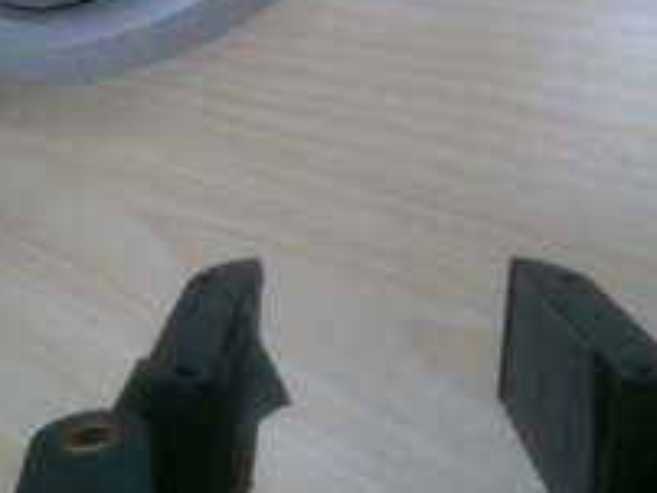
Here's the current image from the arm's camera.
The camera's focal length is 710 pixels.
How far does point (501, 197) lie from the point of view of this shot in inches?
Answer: 7 inches
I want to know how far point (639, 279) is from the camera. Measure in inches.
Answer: 6 inches
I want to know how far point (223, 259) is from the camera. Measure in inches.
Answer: 7 inches
